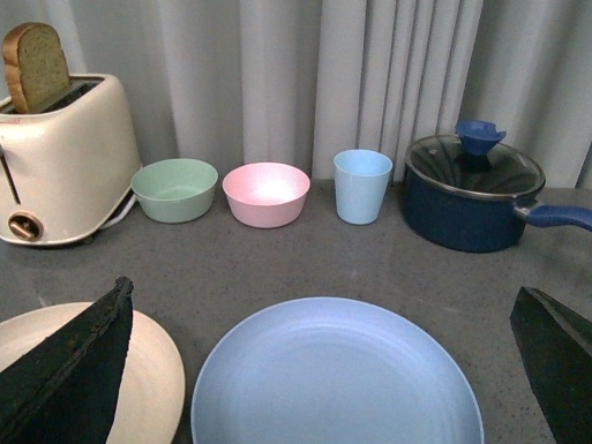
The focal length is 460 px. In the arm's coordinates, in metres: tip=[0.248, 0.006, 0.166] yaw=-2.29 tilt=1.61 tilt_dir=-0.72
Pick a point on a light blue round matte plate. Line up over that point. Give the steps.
Light blue round matte plate: pixel (337, 386)
Spot straight below the gripper: below the image
Error right in the image ≈ 0.033 m
Error up in the image ≈ 0.196 m
Image right, in the arm's axes = (cos(yaw), sin(yaw)) = (cos(-2.29), sin(-2.29)) = (-0.659, -0.752)
Image up, in the arm's axes = (-sin(yaw), cos(yaw)) = (0.752, -0.659)
Move = error right × image right + error up × image up = 0.033 × (-0.659, -0.752) + 0.196 × (0.752, -0.659) = (0.126, -0.154) m
New position = tip + move = (0.248, 0.006) + (0.126, -0.154) = (0.374, -0.148) m
Length of the move = √(0.126² + (-0.154)²) = 0.199 m
Lined up to begin with (within 0.02 m)? 0.199 ≥ 0.02, so no
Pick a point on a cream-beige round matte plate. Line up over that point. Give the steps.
Cream-beige round matte plate: pixel (156, 383)
Spot straight below the gripper: below the image
Error right in the image ≈ -0.121 m
Error up in the image ≈ 0.190 m
Image right, in the arm's axes = (cos(yaw), sin(yaw)) = (cos(-2.29), sin(-2.29)) = (-0.659, -0.752)
Image up, in the arm's axes = (-sin(yaw), cos(yaw)) = (0.752, -0.659)
Move = error right × image right + error up × image up = -0.121 × (-0.659, -0.752) + 0.190 × (0.752, -0.659) = (0.223, -0.034) m
New position = tip + move = (0.248, 0.006) + (0.223, -0.034) = (0.471, -0.028) m
Length of the move = √(0.223² + (-0.034)²) = 0.226 m
Lined up to begin with (within 0.02 m)? 0.226 ≥ 0.02, so no
